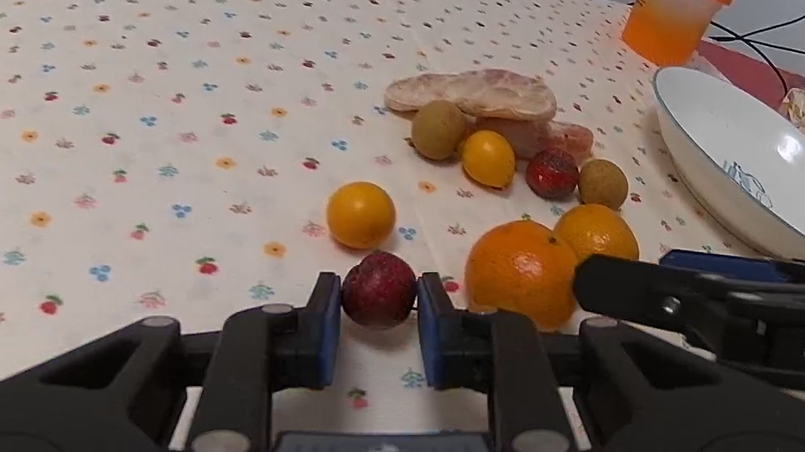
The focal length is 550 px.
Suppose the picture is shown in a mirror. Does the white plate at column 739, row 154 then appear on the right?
no
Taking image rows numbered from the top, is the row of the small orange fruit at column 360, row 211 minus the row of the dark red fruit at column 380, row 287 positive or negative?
negative
